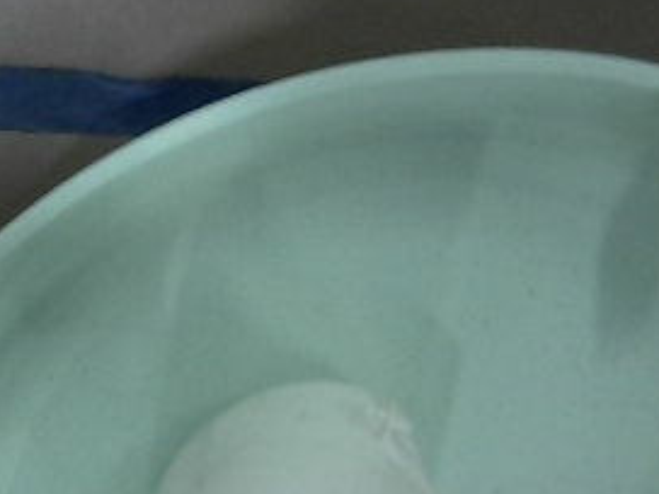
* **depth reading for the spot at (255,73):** 0.171 m
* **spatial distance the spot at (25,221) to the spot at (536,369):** 0.092 m
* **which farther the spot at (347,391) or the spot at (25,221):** The spot at (347,391)
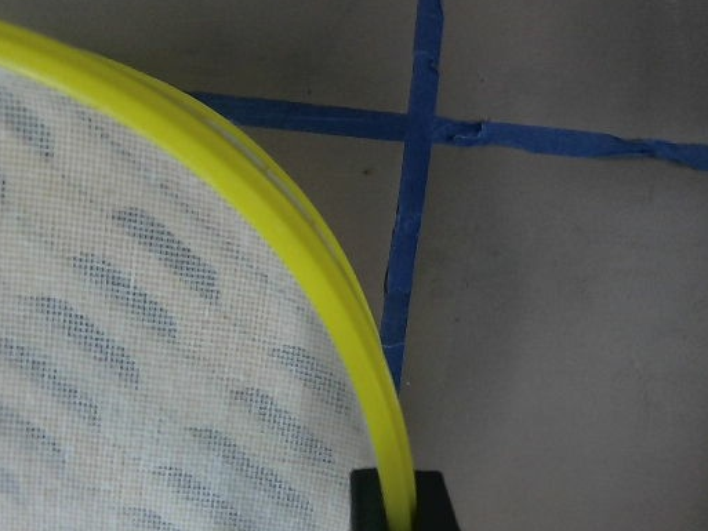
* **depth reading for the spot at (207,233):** 0.146 m
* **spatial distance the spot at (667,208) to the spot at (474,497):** 0.141 m
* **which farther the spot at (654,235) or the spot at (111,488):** The spot at (654,235)
